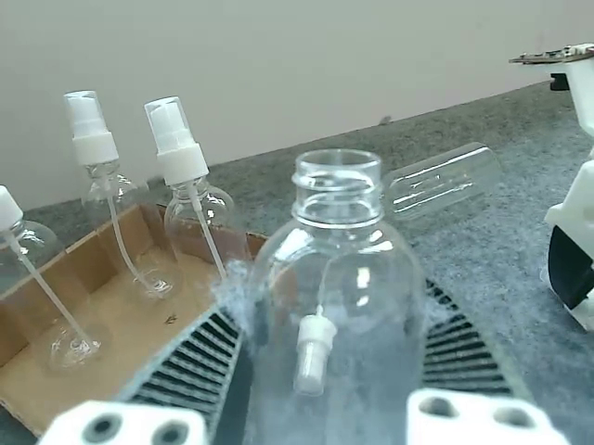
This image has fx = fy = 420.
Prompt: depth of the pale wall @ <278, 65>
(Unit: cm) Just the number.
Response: 42.1

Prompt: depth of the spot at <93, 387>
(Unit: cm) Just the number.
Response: 25.3

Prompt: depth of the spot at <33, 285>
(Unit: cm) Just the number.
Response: 23.5

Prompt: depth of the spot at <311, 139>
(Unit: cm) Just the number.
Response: 47.2

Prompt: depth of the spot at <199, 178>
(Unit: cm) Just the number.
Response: 21.8

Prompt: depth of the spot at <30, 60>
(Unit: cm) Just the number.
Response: 36.7

